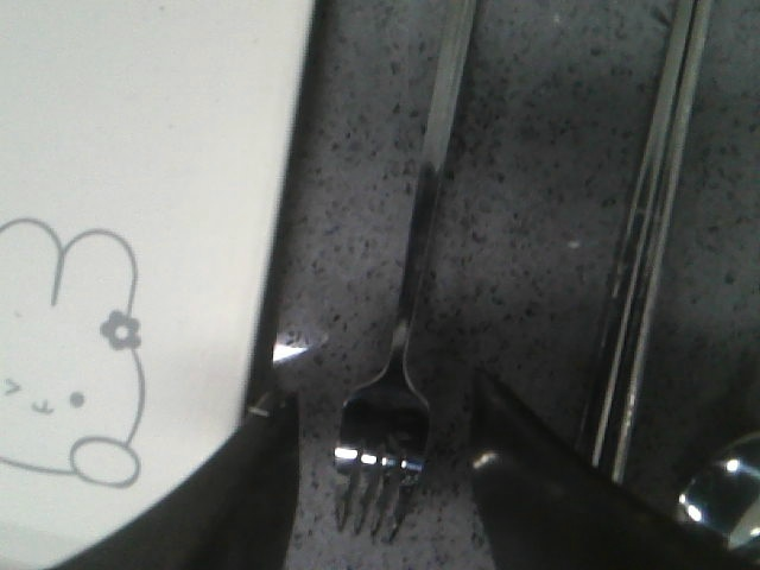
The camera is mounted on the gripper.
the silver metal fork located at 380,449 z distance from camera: 163 millimetres
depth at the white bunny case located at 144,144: 169 millimetres
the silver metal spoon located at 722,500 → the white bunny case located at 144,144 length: 191 millimetres
